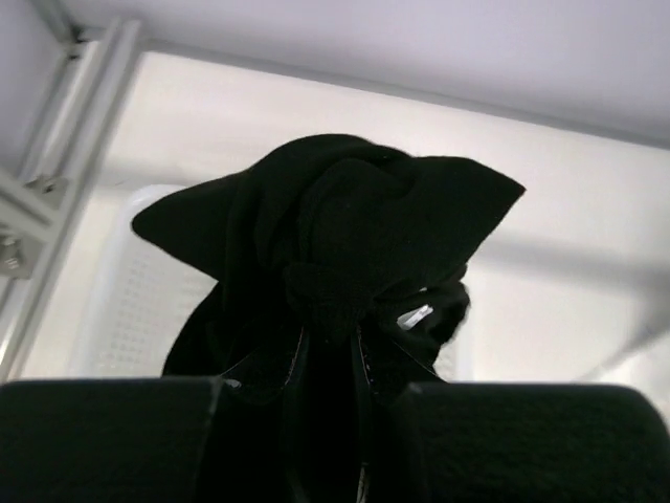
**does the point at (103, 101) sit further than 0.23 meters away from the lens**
Yep.

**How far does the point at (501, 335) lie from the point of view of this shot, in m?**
Roughly 0.507 meters.

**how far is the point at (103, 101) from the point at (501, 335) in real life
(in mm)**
Roughly 585 millimeters.

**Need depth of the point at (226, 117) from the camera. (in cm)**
Roughly 56.1 centimeters.

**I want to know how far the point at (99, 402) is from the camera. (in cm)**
Roughly 3.3 centimeters.

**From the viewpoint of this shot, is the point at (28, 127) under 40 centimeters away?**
Nope.

